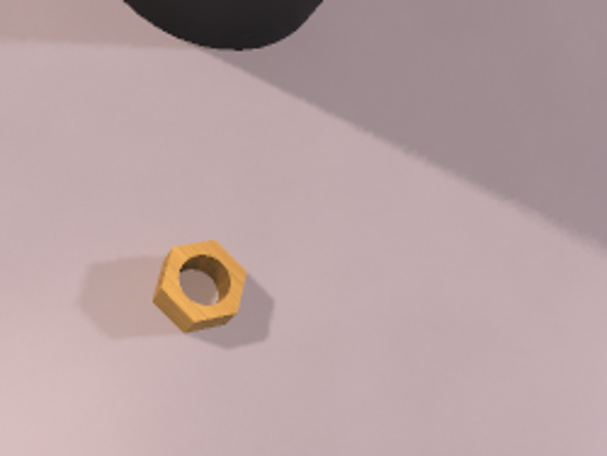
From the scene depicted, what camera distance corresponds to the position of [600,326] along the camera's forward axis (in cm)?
20.1

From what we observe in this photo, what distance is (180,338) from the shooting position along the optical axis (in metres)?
0.156

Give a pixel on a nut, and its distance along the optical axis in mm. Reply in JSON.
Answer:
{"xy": [214, 270], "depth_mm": 161}

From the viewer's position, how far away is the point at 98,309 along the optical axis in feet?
0.499

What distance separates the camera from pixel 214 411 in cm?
15.3

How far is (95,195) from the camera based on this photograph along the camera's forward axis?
16.2 cm

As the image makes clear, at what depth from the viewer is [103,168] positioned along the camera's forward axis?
0.165 m

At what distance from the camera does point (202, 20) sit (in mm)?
178

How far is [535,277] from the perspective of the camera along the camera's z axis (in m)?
0.199
